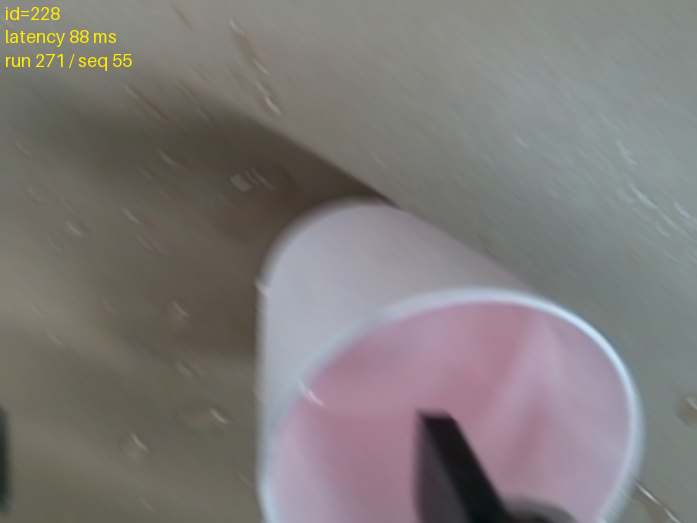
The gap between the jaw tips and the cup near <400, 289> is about 0.062 m.
